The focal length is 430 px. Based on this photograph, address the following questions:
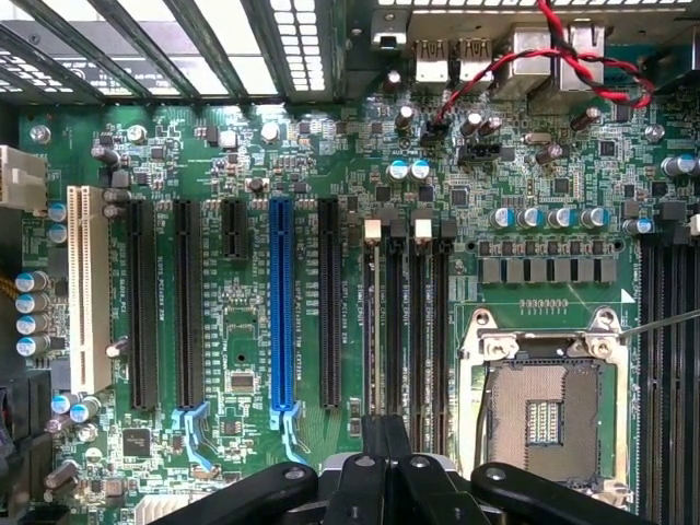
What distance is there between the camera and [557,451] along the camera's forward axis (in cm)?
19.2

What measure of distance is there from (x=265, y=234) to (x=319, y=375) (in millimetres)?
67

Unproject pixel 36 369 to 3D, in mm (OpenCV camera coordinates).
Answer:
(-138, 45, 189)

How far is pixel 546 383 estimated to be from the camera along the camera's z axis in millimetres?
192

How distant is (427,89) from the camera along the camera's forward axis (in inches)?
7.22

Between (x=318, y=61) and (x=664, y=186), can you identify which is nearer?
(x=318, y=61)

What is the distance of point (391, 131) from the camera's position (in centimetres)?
19.1

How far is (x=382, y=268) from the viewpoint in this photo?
0.622 feet

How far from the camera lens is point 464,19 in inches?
6.18

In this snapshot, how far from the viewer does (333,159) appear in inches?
7.50

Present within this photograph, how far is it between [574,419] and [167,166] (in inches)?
8.42

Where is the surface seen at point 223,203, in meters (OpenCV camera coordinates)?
(-0.053, -0.027, 0.181)

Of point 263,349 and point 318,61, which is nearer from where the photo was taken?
point 318,61

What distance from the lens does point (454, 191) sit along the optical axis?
19.1 cm

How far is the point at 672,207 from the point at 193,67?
207mm

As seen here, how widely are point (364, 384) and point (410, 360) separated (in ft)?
0.076

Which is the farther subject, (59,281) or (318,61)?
(59,281)
